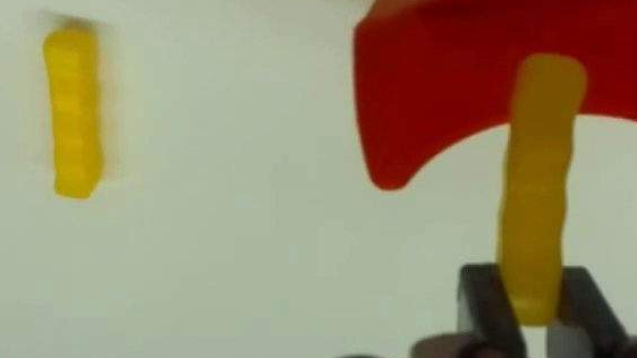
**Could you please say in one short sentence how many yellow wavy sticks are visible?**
There are two yellow wavy sticks.

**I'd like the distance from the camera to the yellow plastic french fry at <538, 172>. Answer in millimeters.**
155 mm

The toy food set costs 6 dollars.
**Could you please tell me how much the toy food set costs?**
6 dollars

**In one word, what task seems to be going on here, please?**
Grasping

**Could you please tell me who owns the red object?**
Sorry, the photo can't show that.

